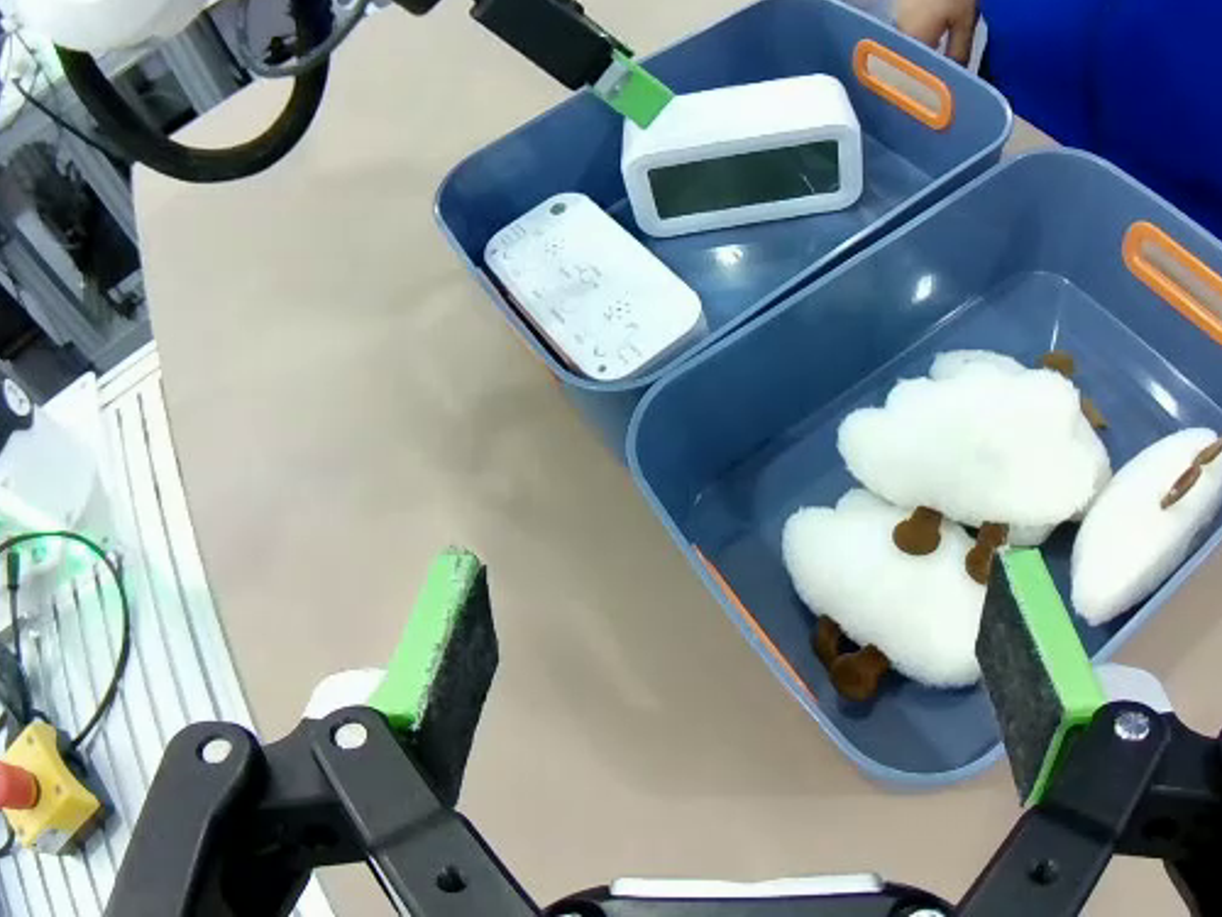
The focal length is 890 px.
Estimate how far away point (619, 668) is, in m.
0.391
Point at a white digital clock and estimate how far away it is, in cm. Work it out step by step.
Location: (758, 152)
Endpoints: (625, 172), (859, 137)
Apparent size = sqrt((859 - 625)^2 + (172 - 137)^2) = 237 px
Physical size ≈ 13.1 cm
Distance = focal length * physical size / apparent size = 890 * 13.1 / 237 = 49.2 cm
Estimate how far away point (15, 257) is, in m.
1.447
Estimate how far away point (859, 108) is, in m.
0.551
